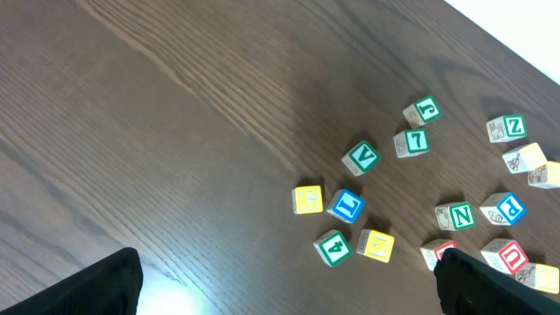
Calculate the distance from the point at (68, 64) to the point at (284, 132).
(A) 28.4 cm
(B) 17.9 cm
Answer: A
Straight-line distance, the point at (151, 187) to the point at (203, 99)?
(A) 42.6 cm
(B) 18.9 cm
(C) 12.6 cm
(D) 28.4 cm
Answer: C
What depth does the camera see the point at (284, 132) at?
(A) 77.7 cm
(B) 153.0 cm
(C) 39.5 cm
(D) 301.0 cm
Answer: C
Quick check: how far is the point at (74, 126) from the point at (549, 251)?
(A) 28.6 cm
(B) 62.6 cm
Answer: B
Can you tell if the point at (151, 187) is more than 26 cm away from the camera?
(A) Yes
(B) No
Answer: A
i need the depth for the point at (74, 126)
(A) 95.5 cm
(B) 152.6 cm
(C) 59.8 cm
(D) 37.5 cm
Answer: D
